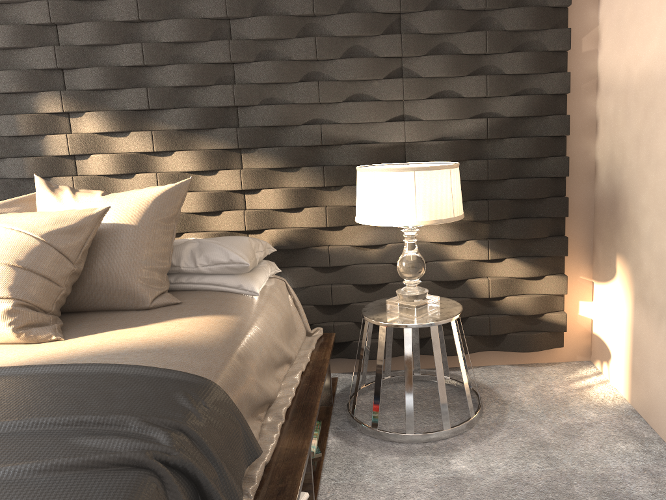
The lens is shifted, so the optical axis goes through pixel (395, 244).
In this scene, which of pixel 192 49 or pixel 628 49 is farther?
pixel 192 49

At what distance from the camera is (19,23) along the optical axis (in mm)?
2640

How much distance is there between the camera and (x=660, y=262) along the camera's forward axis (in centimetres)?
223

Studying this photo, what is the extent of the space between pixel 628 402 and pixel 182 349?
1939 millimetres

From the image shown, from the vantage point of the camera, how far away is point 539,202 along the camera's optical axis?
9.37 feet

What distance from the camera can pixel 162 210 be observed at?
2.25 metres

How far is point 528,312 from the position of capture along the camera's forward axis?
292 centimetres

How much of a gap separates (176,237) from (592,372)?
86.9 inches

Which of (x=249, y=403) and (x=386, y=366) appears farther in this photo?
(x=386, y=366)

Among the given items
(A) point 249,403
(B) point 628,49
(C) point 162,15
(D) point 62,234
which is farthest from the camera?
(C) point 162,15

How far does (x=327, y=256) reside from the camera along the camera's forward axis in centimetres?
284

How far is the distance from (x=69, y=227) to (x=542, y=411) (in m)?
2.02

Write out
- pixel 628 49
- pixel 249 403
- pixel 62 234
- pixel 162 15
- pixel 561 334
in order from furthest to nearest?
pixel 561 334, pixel 162 15, pixel 628 49, pixel 62 234, pixel 249 403

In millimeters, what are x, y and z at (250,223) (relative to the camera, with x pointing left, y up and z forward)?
(715, 101, 2805)

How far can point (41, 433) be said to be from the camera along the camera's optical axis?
1.22 m

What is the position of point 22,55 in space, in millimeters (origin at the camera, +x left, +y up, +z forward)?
(1739, 881, 2666)

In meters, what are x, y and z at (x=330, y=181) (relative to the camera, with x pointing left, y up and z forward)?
(0.32, 0.30, 2.78)

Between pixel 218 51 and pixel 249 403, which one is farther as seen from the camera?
pixel 218 51

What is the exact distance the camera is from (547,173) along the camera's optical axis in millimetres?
2823

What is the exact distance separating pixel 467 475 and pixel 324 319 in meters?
1.16

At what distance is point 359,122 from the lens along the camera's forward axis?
2.73 meters

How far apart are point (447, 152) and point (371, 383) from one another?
1.19 m

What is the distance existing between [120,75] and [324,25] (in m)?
0.98
